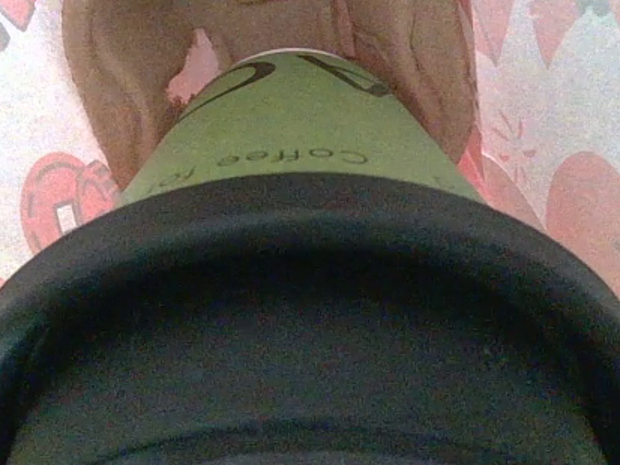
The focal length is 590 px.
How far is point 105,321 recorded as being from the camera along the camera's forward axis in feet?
0.199

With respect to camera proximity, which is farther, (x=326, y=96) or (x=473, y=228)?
(x=326, y=96)

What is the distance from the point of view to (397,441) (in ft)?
0.167

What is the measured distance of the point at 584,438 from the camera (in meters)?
0.063

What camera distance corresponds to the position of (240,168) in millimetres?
71

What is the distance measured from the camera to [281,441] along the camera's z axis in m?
0.050

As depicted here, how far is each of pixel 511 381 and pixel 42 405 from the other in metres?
0.048

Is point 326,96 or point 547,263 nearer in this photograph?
point 547,263

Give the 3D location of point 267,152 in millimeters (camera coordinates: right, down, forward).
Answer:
(-5, -10, 75)

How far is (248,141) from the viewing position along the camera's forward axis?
0.263 feet

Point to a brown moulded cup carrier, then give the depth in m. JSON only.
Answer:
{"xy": [134, 23], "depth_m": 0.147}

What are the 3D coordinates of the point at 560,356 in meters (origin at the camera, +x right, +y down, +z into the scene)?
(0.028, 0.014, 0.067)

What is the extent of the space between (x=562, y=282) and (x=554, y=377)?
1.1cm

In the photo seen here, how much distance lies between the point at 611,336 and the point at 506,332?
11 millimetres

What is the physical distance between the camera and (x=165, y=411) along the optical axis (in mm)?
51

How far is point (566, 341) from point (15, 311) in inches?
2.28

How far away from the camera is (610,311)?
0.203ft

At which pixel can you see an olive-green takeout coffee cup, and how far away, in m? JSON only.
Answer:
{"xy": [299, 150], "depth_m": 0.074}
